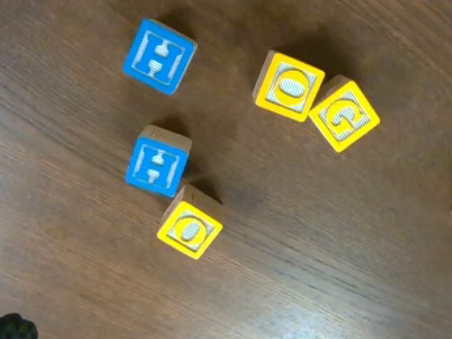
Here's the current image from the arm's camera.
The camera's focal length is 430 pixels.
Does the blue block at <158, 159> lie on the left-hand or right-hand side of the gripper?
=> Left
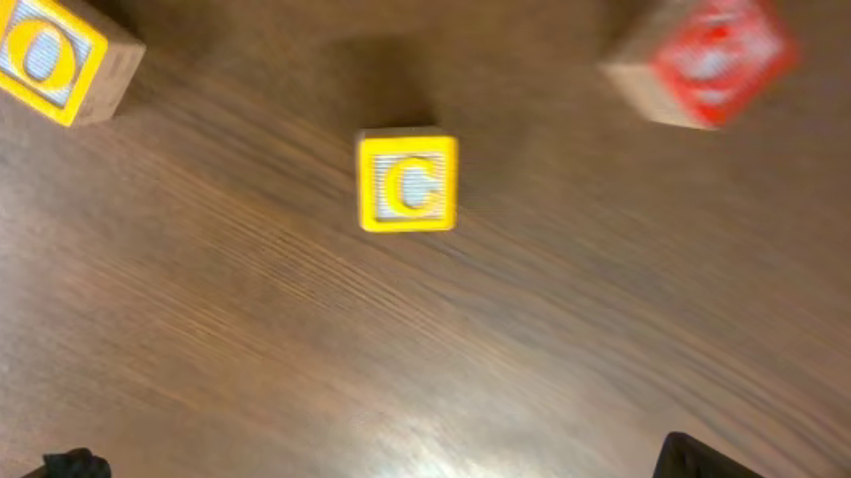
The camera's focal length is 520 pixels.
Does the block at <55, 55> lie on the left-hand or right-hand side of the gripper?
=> Left
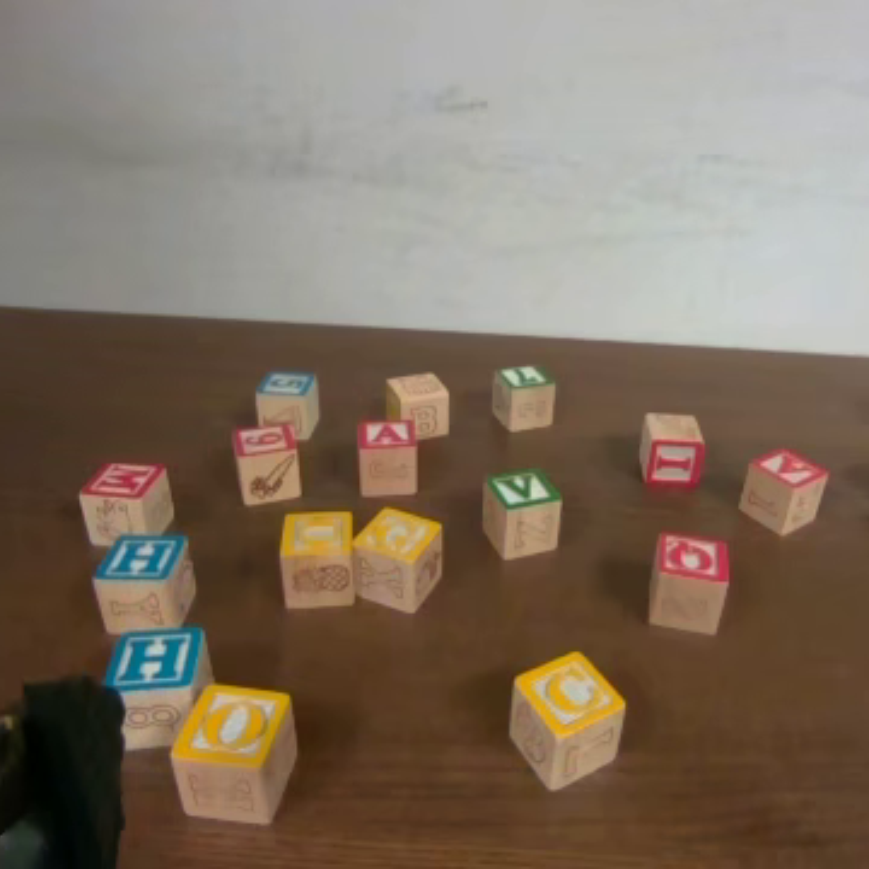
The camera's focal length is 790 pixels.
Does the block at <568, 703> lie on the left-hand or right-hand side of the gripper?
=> Right
